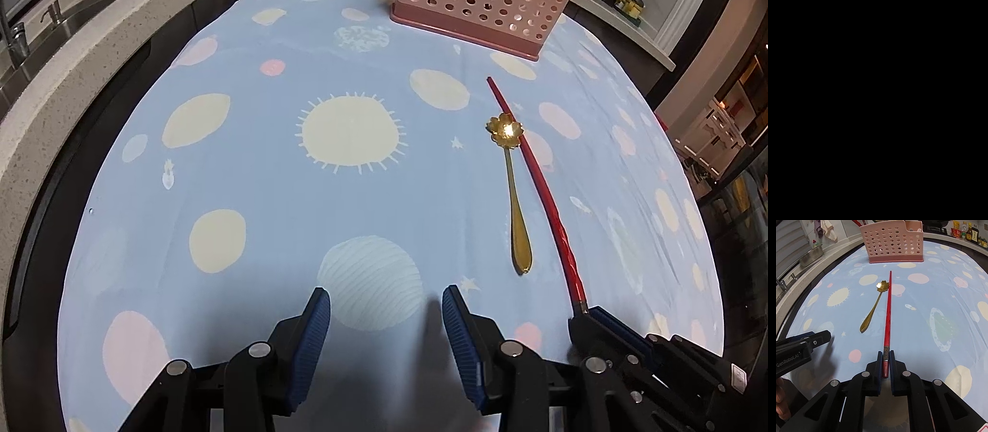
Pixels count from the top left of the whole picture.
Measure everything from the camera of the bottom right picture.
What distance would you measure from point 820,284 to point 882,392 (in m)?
0.38

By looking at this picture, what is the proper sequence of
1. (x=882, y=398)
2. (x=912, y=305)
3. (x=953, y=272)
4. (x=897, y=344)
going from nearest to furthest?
(x=882, y=398), (x=897, y=344), (x=912, y=305), (x=953, y=272)

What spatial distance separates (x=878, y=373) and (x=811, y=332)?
150 millimetres

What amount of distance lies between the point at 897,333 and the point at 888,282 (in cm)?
11.9

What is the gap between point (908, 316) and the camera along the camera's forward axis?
15.0 centimetres

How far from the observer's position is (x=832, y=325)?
0.576 ft

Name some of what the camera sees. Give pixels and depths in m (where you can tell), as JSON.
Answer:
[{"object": "pink perforated utensil holder", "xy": [894, 241]}, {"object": "steel bowl", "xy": [812, 254]}, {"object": "flower-shaped bowl", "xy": [875, 304], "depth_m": 0.179}, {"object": "red chopstick", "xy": [888, 311], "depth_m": 0.162}, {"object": "blue dotted tablecloth", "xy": [943, 298], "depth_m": 0.158}]

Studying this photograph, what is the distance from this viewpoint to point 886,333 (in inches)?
5.54

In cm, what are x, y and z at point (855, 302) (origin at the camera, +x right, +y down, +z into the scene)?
(-5.2, -4.6, 19.4)

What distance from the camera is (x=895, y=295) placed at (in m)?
0.18

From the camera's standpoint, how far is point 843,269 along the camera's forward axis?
313mm

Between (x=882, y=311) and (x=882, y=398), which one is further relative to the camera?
(x=882, y=311)

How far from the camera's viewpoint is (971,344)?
10.3cm

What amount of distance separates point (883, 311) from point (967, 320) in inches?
5.72

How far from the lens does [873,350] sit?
13.3 centimetres

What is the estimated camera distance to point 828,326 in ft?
0.58

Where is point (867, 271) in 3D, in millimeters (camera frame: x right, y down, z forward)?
(-43, -158, 263)

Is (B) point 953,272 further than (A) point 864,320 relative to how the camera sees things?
Yes
